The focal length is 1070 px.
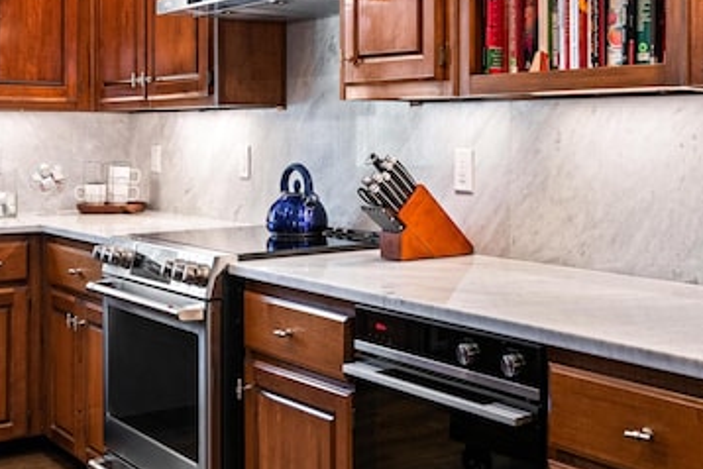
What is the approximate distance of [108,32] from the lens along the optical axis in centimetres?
432

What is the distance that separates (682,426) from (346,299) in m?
0.94

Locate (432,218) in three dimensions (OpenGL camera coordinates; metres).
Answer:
(0.22, 0.04, -2.91)

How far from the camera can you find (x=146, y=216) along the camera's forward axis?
4.38m

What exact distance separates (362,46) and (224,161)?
4.56ft

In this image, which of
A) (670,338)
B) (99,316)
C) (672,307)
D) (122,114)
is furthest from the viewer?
(122,114)

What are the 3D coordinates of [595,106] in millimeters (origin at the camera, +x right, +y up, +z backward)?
(608, 318, -2632)

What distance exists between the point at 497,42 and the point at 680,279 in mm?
704

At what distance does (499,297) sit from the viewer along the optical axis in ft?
7.30

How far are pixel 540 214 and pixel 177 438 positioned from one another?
1166 mm

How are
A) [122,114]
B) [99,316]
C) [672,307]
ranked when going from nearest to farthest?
[672,307] → [99,316] → [122,114]

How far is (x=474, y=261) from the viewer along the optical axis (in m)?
2.84

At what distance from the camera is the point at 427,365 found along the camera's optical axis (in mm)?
2176

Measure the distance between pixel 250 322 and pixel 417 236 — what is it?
1.61 feet

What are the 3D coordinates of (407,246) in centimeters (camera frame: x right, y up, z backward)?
(15, -3, -284)

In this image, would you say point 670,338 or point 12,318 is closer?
point 670,338

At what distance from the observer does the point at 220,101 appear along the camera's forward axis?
362 centimetres

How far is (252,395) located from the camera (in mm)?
2796

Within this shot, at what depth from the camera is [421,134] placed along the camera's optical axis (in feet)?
10.5

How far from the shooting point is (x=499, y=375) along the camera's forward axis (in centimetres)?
200

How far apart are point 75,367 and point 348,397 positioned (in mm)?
1712

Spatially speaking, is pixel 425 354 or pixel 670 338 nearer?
pixel 670 338

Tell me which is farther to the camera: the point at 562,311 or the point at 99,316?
the point at 99,316
